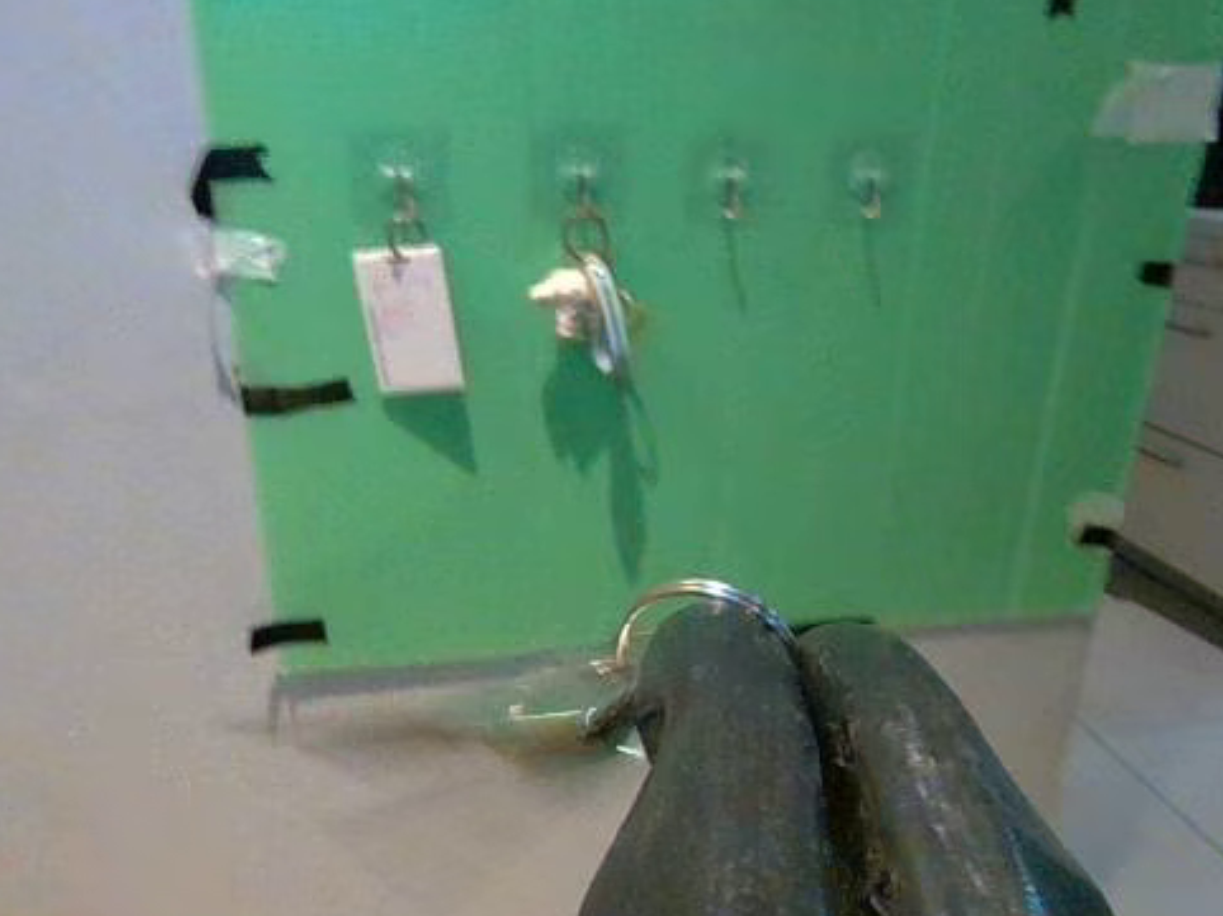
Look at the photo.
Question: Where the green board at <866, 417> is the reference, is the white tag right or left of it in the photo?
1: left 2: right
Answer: 1: left

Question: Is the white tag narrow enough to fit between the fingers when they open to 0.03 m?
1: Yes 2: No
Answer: 2: No

